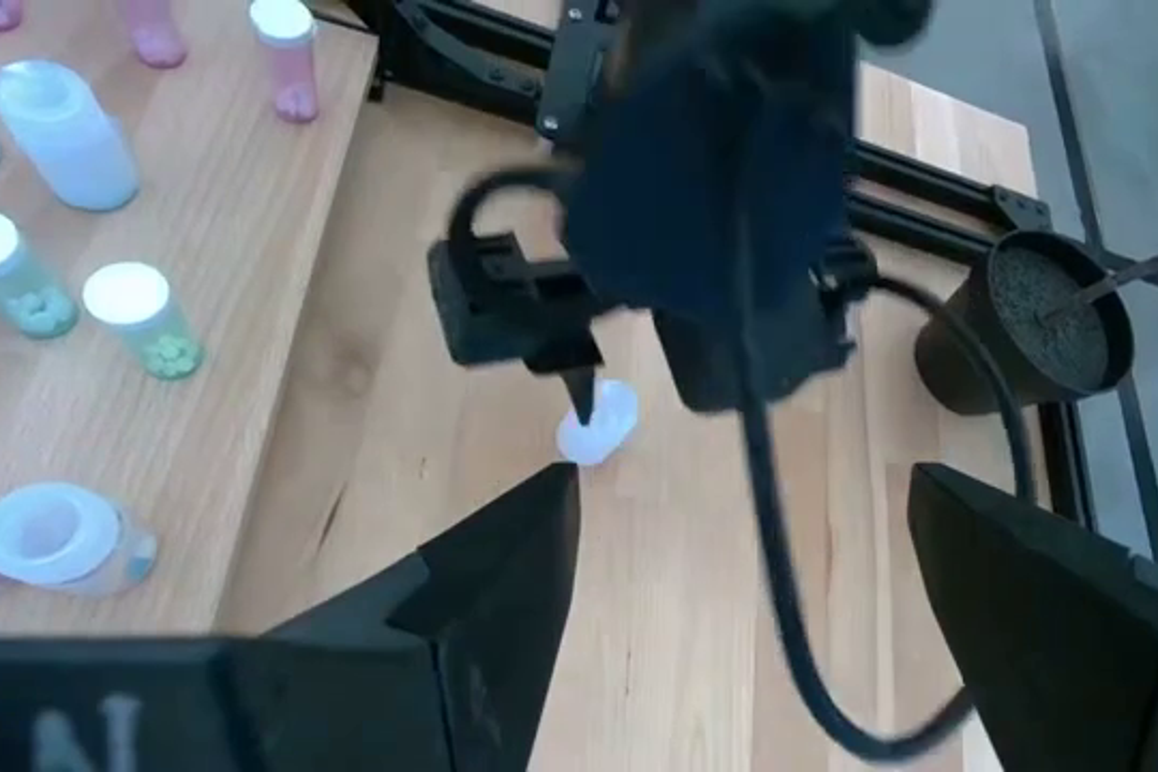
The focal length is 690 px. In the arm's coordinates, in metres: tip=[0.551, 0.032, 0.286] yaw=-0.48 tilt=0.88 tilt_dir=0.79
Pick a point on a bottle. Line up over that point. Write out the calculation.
Bottle: pixel (67, 138)
Going straight down, the gripper lands at: (513, 659)
Gap right in the image ≈ -0.221 m
Gap up in the image ≈ 0.191 m
Image right, in the arm's axes = (cos(yaw), sin(yaw)) = (cos(-0.48), sin(-0.48)) = (0.887, -0.462)
Image up, in the arm's axes = (-sin(yaw), cos(yaw)) = (0.462, 0.887)
Move = gap right · image right + gap up · image up = -0.221 · (0.887, -0.462) + 0.191 · (0.462, 0.887) = (-0.108, 0.272) m
Target = tip + move = (0.551, 0.032) + (-0.108, 0.272) = (0.443, 0.304) m
Length of the move = √((-0.108)² + 0.272²) = 0.293 m
Lined up already (within 0.02 m)? 0.293 ≥ 0.02, so no
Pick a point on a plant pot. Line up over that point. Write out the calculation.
Plant pot: pixel (1064, 357)
Going straight down, the gripper lands at: (513, 659)
Gap right in the image ≈ 0.332 m
Gap up in the image ≈ 0.190 m
Image right, in the arm's axes = (cos(yaw), sin(yaw)) = (cos(-0.48), sin(-0.48)) = (0.887, -0.462)
Image up, in the arm's axes = (-sin(yaw), cos(yaw)) = (0.462, 0.887)
Move = gap right · image right + gap up · image up = 0.332 · (0.887, -0.462) + 0.190 · (0.462, 0.887) = (0.382, 0.015) m
Target = tip + move = (0.551, 0.032) + (0.382, 0.015) = (0.933, 0.047) m
Length of the move = √(0.382² + 0.015²) = 0.382 m
Lined up already (within 0.02 m)? 0.382 ≥ 0.02, so no
